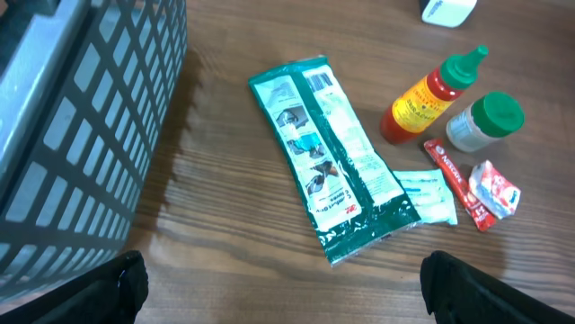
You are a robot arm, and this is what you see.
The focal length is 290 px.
What is the forward (approach-axis) distance from the jaw tips to the red packet at (483,219)?
(A) 511 mm
(B) 279 mm

(B) 279 mm

how far forward must the claw go to be level with the wipes packet at (358,205)
(A) 244 mm
(B) 354 mm

(A) 244 mm

Right or left: which way to slide the gripper toward the wipes packet at (358,205)?
(A) left
(B) right

(B) right

gripper to the red packet at (483,219): go left or go right?
(A) right
(B) left

(A) right

